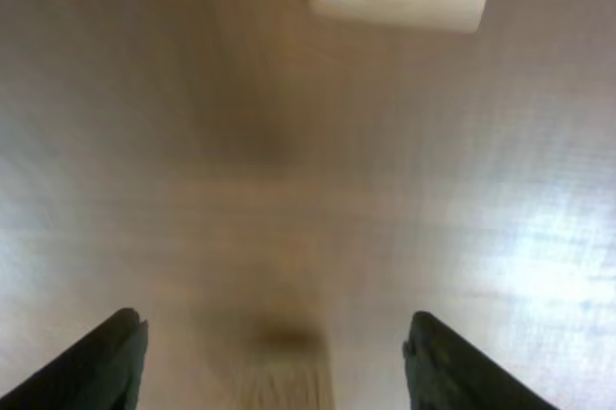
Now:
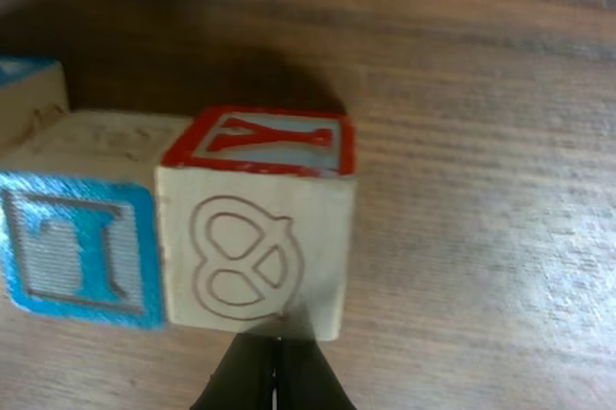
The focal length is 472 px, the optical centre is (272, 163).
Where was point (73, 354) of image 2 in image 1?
out of view
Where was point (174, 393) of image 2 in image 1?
out of view
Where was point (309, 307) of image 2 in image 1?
moved
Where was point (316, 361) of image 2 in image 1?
on the gripper
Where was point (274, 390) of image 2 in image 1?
on the gripper
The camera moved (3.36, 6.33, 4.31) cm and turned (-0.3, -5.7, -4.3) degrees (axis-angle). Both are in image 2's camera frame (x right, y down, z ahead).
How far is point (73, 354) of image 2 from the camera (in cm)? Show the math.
Match in image 1: out of view, so can't triangulate
Depth ≈ 13.5 cm
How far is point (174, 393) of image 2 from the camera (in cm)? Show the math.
Match in image 1: out of view, so can't triangulate
Depth ≈ 13.6 cm
